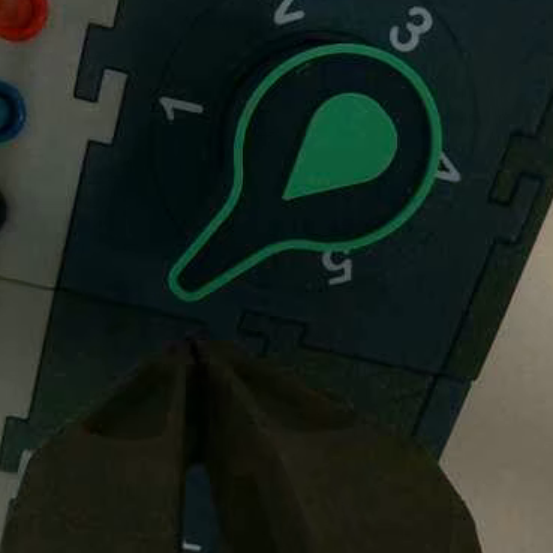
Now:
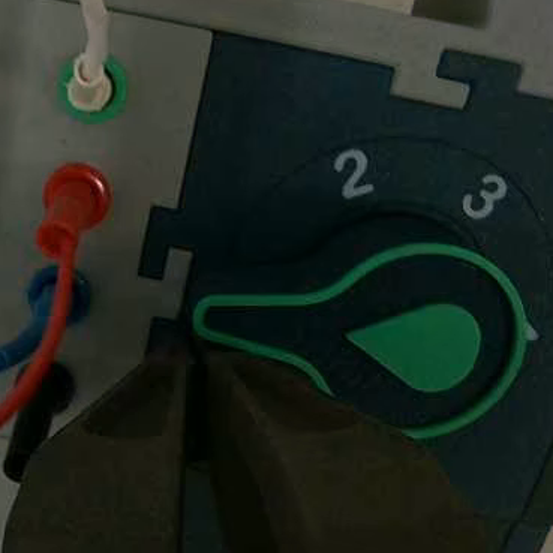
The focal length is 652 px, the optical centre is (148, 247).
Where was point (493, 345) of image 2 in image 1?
[412, 153]
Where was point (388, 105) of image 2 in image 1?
out of view
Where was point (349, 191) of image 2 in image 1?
[280, 16]
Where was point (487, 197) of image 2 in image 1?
[413, 30]
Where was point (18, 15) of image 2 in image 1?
out of view
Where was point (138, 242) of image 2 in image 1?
[74, 60]
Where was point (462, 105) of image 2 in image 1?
out of view
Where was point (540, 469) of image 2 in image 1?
[461, 321]
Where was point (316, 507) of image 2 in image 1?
on the gripper
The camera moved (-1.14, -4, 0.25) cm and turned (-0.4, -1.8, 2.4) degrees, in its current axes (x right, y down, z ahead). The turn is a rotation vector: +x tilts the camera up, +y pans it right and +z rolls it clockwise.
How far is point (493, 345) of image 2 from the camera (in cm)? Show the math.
Same point in image 1: (412, 153)
Lens distortion: small
Without the rotation = (412, 153) rotated by (0.4, 1.8, -2.4) degrees = (432, 135)
Parallax in y = 135 − 345 = -210 px
Pixels from centre = 135 − 247 = -112 px
Depth = (focal length × move down − pixels from centre × move ahead) / parallax = (652 × (-4) − (-112) × 0.25) / (-210) = (-2608 − (-28)) / (-210) = -2580 / (-210) = 12.3 cm
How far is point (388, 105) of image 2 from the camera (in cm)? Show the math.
Same point in image 1: out of view, so can't triangulate
Depth by eye ≈ 13.1 cm
